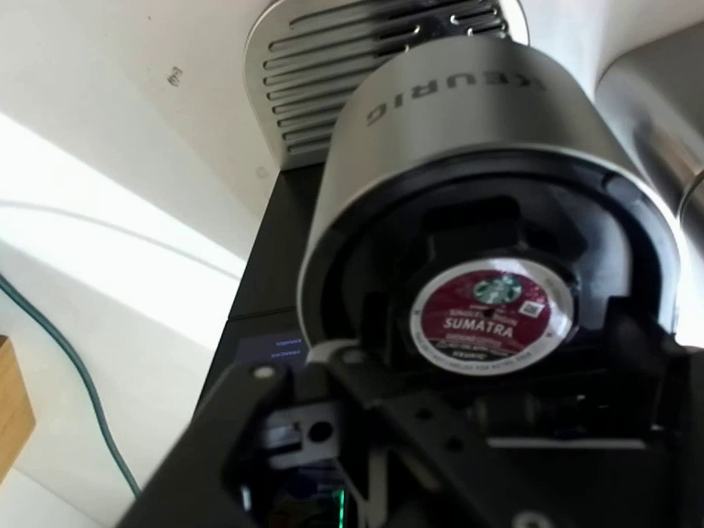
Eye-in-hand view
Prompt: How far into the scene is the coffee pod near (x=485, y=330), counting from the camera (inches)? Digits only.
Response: 6.7

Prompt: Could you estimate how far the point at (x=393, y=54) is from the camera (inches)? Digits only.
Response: 14.4

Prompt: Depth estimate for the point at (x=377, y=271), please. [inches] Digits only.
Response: 6.6

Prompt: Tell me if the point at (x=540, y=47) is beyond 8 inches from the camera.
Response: Yes.

